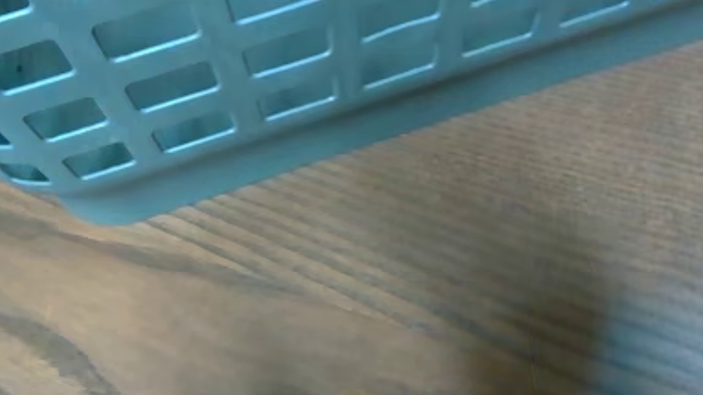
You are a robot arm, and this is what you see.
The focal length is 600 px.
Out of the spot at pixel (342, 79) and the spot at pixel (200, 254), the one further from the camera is the spot at pixel (200, 254).
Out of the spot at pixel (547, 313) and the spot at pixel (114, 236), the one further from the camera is the spot at pixel (114, 236).
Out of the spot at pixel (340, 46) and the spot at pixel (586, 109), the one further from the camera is the spot at pixel (586, 109).
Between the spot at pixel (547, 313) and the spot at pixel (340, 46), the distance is 112 millimetres.
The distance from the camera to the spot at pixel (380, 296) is 213 millimetres.
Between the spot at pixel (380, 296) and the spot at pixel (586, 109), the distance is 117 millimetres.
